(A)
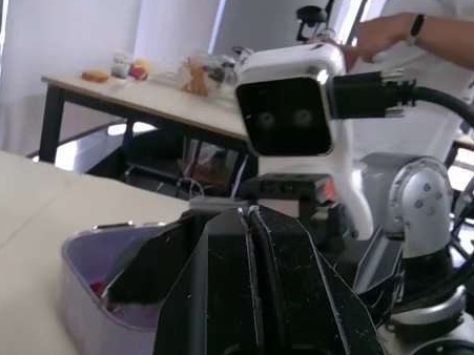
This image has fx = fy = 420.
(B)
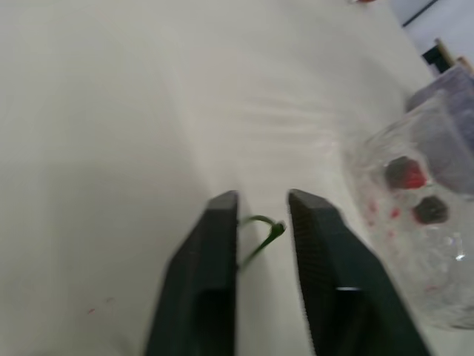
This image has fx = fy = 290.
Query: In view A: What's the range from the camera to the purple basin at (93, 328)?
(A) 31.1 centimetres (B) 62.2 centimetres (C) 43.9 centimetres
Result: A
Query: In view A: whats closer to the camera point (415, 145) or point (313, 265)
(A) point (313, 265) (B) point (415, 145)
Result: A
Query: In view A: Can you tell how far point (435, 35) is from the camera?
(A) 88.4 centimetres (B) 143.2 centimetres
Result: A
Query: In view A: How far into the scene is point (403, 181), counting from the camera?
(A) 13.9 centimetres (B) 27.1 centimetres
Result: B
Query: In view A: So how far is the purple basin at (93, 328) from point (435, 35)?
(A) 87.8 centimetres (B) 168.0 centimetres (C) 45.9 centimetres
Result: A
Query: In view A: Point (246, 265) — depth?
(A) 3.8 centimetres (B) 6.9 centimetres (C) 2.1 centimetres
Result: B
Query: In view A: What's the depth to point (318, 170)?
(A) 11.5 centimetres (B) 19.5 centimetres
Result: B
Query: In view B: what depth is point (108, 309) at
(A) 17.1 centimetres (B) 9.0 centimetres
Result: B
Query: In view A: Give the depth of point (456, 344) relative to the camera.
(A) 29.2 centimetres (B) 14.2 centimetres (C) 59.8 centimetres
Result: A
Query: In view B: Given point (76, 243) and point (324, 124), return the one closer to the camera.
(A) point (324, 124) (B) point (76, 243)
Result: B
